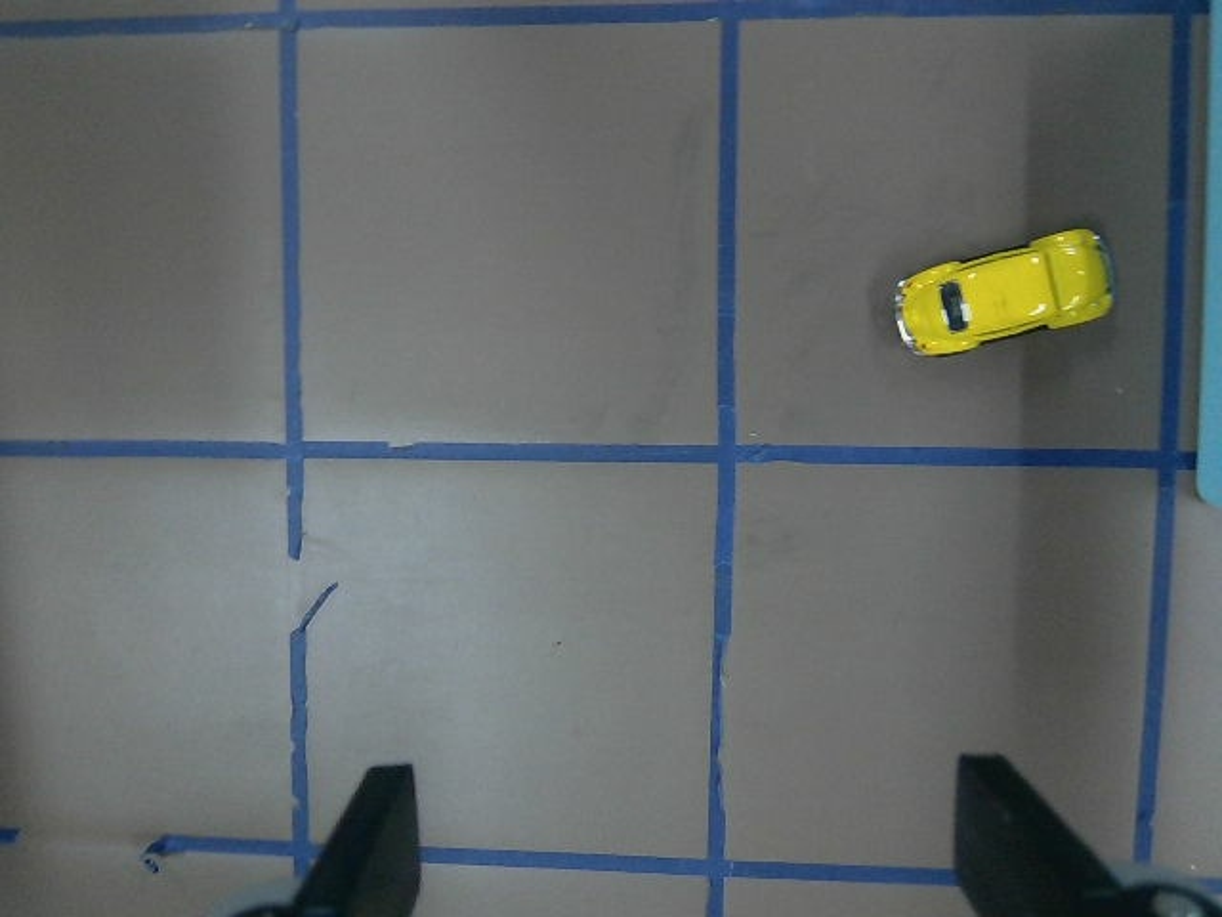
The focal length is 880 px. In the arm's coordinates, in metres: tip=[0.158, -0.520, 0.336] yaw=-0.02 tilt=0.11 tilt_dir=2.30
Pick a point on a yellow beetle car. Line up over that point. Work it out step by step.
Yellow beetle car: pixel (957, 306)
Spot straight below the gripper: (683, 550)
Offset right in the image ≈ 0.143 m
Offset up in the image ≈ 0.128 m
Image right, in the arm's axes = (cos(yaw), sin(yaw)) = (cos(-0.02), sin(-0.02)) = (1.000, -0.020)
Image up, in the arm's axes = (-sin(yaw), cos(yaw)) = (0.020, 1.000)
Move = offset right × image right + offset up × image up = 0.143 × (1.000, -0.020) + 0.128 × (0.020, 1.000) = (0.146, 0.125) m
Goal = tip + move = (0.158, -0.520) + (0.146, 0.125) = (0.304, -0.395) m
Distance to move = √(0.146² + 0.125²) = 0.192 m
Lined up to begin with (within 0.02 m)? 0.192 ≥ 0.02, so no
